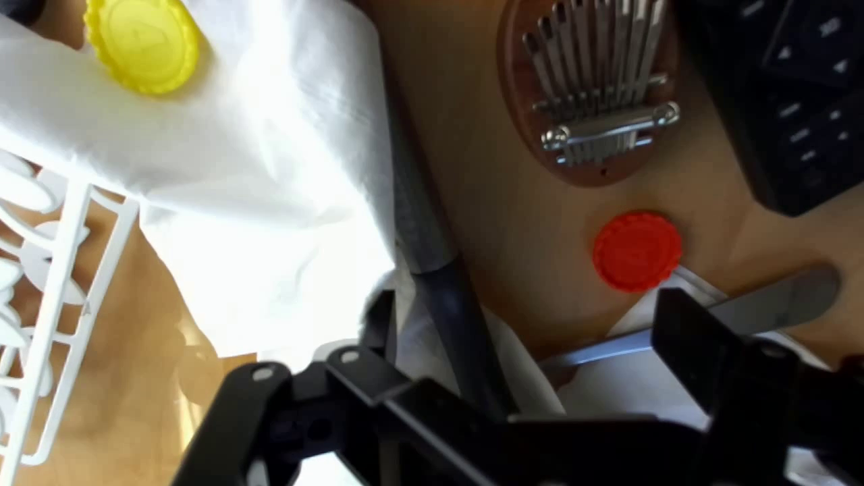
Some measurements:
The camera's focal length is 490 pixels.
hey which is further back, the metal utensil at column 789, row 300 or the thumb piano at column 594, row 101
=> the metal utensil
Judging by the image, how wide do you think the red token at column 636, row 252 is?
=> roughly 1.3 in
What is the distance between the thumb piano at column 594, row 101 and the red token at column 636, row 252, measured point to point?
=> roughly 2.5 in
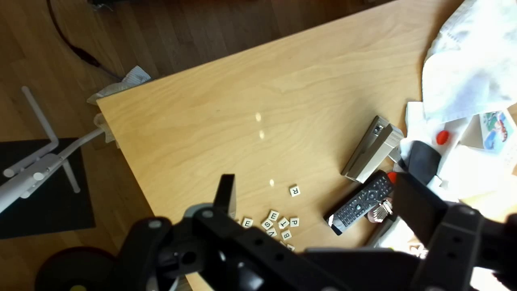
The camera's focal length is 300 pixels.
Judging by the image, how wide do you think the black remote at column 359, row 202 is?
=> roughly 2.1 in
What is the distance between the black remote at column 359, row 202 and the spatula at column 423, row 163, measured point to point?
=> roughly 7.5 in
